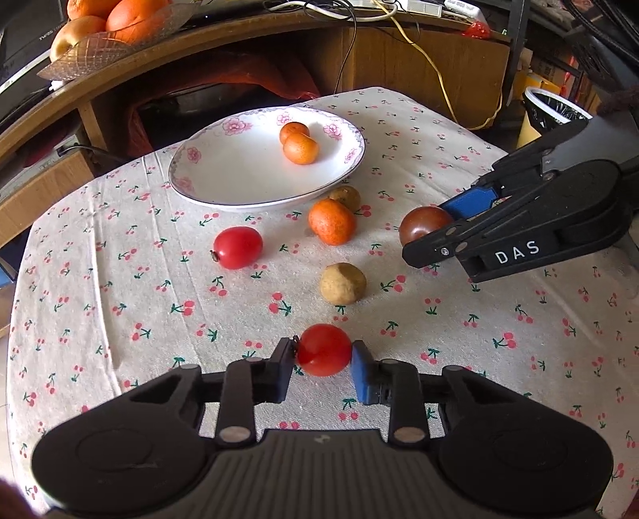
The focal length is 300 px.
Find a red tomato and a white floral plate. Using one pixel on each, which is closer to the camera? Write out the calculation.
Red tomato: at (324, 348), depth ≈ 14.2 cm
White floral plate: at (234, 166), depth ≈ 27.4 cm
Compare the depths: 14.2 < 27.4
Closer to the camera: red tomato
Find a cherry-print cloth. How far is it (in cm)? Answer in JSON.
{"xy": [123, 296], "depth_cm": 19.1}
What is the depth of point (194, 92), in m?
0.370
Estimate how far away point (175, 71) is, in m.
0.358
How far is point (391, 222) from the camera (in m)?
0.234
